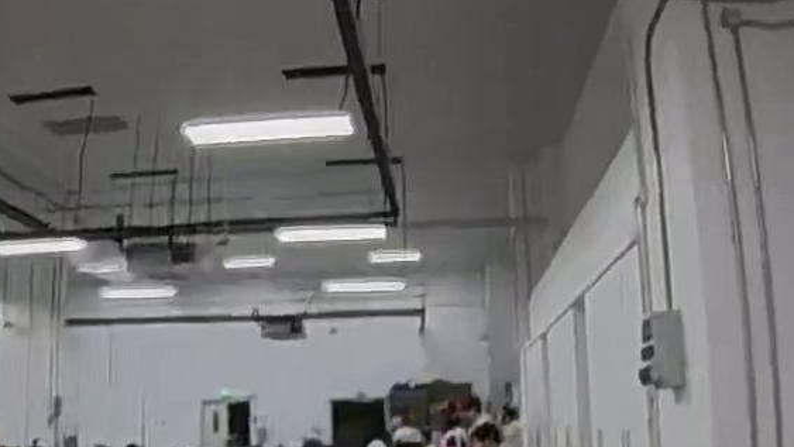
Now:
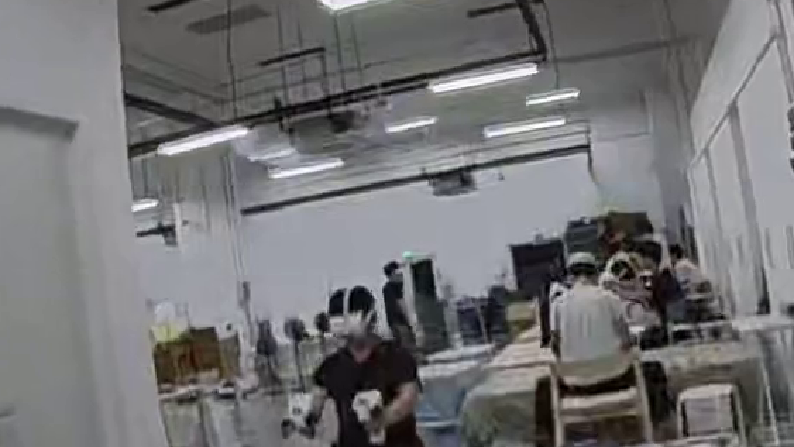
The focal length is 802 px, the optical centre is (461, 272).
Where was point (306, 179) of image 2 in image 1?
[136, 301]
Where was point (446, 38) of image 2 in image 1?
[300, 185]
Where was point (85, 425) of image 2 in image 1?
out of view
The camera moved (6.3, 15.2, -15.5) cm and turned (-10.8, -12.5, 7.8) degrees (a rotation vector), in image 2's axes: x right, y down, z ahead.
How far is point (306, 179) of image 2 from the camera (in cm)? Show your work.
Same point in image 1: (136, 301)
Lens distortion: too large to triangulate
Depth by eye ≈ 832.5 cm
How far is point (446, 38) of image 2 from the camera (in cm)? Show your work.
Same point in image 1: (300, 185)
Lens distortion: small
Without the rotation = (300, 185) rotated by (10.8, 12.5, -7.8) degrees = (454, 42)
Disparity in x = 454 − 446 = 8 px, too small to triangulate
Depth by eye ≈ 876.1 cm
